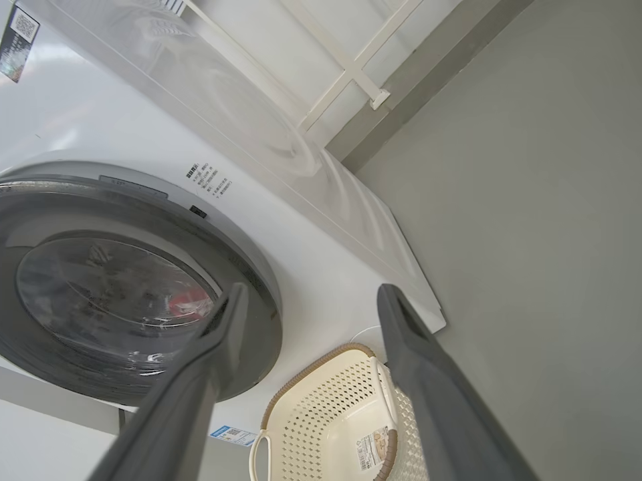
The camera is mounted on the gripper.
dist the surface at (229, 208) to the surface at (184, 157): 79 millimetres.
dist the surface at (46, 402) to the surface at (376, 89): 2110 millimetres.
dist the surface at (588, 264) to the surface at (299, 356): 487 millimetres.
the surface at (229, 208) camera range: 419 millimetres.
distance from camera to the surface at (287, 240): 456 millimetres.
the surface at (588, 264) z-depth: 499 millimetres.
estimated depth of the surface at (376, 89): 1290 millimetres.
